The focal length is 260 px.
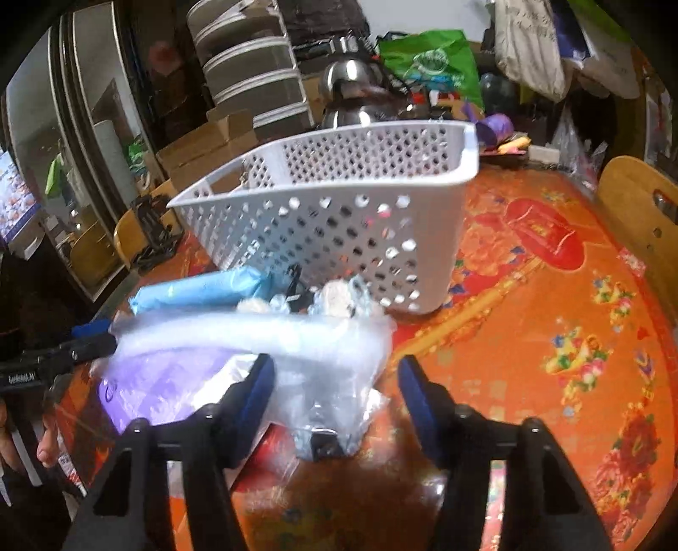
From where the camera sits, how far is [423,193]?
118 mm

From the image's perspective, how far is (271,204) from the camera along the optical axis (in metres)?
0.171

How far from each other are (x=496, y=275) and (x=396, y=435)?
0.178m

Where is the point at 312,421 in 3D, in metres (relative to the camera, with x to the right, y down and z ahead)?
(-0.013, 0.071, 0.129)

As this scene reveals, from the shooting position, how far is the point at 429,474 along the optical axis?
123mm

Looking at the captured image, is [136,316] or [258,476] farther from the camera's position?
[136,316]

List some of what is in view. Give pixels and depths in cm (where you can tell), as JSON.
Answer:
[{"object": "soft blue pack", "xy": [198, 288], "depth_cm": 17.2}, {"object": "purple pack", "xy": [161, 381], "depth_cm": 12.3}, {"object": "clear zip bag", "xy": [321, 373]}, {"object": "white perforated basket", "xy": [339, 221], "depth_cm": 15.5}]

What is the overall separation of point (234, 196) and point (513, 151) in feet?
1.676

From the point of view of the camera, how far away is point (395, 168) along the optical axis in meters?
0.305

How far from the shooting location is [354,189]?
0.133 m

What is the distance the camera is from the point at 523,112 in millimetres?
645

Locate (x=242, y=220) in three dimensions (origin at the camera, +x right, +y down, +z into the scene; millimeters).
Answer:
(-75, -56, 194)

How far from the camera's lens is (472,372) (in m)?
0.164

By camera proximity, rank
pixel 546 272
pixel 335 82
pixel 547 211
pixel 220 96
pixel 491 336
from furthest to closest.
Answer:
pixel 220 96
pixel 335 82
pixel 547 211
pixel 546 272
pixel 491 336

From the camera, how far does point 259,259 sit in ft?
0.759

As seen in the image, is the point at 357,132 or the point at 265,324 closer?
the point at 265,324

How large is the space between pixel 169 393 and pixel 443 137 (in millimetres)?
346

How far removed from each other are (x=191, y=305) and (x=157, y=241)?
0.355m
